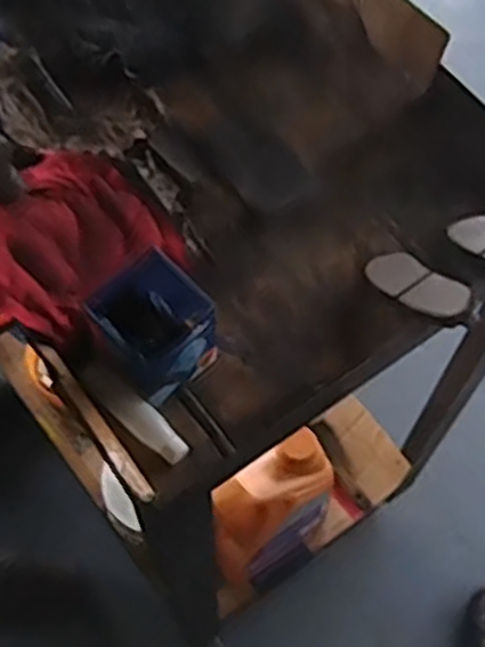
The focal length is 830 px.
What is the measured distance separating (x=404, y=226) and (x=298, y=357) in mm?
160

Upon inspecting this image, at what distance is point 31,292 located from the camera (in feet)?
2.113

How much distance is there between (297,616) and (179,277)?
2.761ft

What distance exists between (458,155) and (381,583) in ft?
2.630

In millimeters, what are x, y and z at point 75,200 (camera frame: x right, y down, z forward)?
(-142, -103, 722)

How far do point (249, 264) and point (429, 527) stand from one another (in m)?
0.812

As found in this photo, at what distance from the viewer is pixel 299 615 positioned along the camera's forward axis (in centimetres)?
128.8

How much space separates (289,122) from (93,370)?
0.313 m

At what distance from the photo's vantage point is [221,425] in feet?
2.149

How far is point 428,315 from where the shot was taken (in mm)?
646

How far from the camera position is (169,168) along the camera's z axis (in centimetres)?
75.6

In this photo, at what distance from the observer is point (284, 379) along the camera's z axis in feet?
2.225

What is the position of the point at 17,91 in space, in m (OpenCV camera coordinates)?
(-0.206, -0.210, 0.786)

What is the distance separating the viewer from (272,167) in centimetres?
77.7

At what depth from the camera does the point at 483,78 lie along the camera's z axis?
5.745 feet

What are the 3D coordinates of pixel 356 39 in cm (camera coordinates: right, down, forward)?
(11.3, -27.7, 84.6)

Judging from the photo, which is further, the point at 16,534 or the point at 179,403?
the point at 16,534

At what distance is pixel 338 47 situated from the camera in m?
0.850

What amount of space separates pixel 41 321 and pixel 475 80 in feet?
4.512
